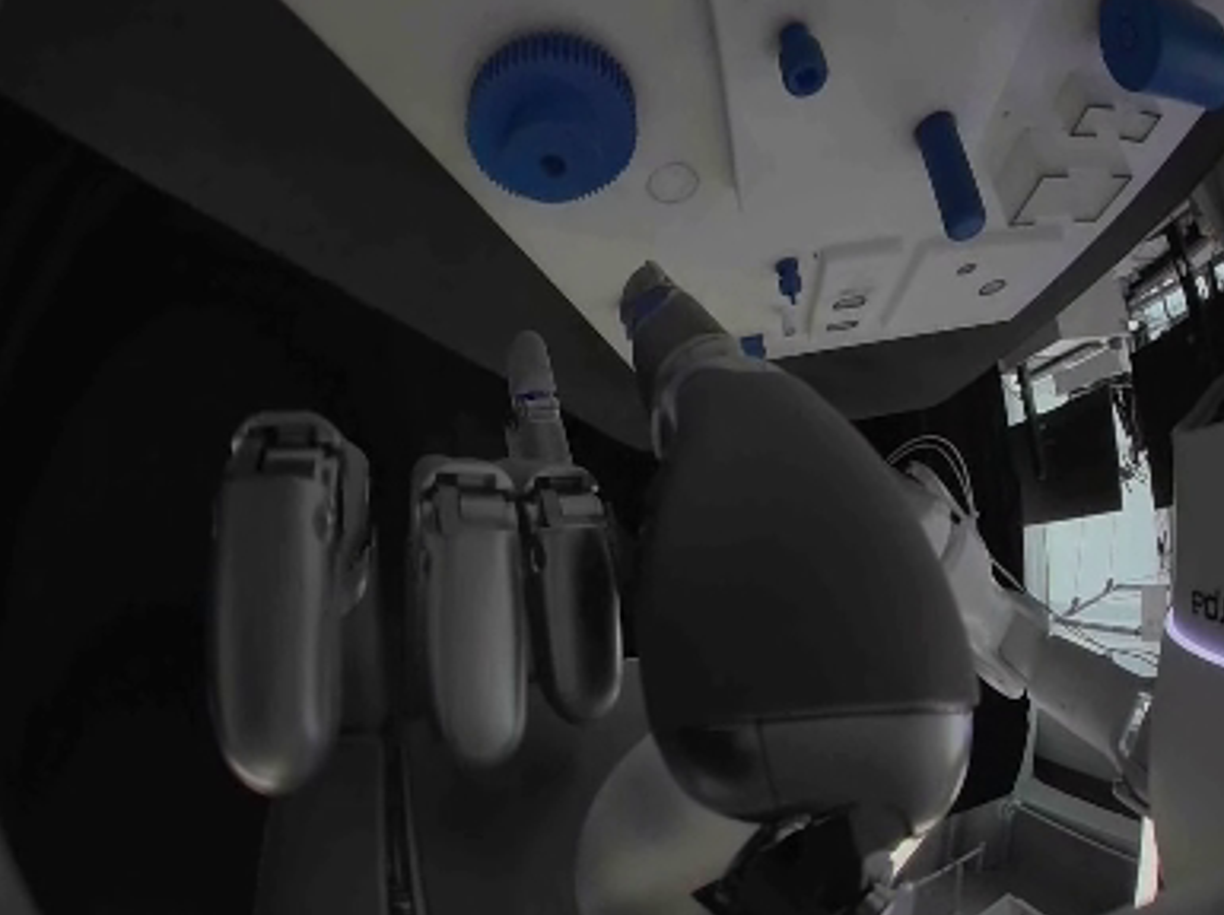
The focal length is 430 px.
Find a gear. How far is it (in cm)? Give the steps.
Location: (551, 119)
Edges: (551, 33), (551, 201)
Apparent size = 201 - 33 = 168 px
Real size ≈ 4.9 cm
Distance from the camera = focal length * real size / apparent size = 430 * 4.9 / 168 = 12.5 cm
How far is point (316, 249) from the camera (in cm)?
19.0
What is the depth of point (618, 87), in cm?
11.9
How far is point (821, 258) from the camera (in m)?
0.231
